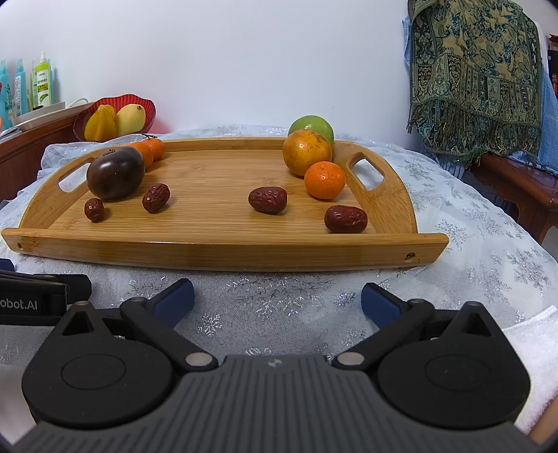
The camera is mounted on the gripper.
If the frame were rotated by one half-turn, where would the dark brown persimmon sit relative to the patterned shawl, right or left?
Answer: right
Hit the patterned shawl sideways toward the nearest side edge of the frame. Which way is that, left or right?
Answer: right
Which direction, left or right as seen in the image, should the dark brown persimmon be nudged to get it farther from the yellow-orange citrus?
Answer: left
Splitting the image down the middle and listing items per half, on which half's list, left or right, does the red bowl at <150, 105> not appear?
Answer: right
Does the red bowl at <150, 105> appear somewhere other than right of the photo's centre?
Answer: yes
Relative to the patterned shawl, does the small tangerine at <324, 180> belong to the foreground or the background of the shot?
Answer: the foreground
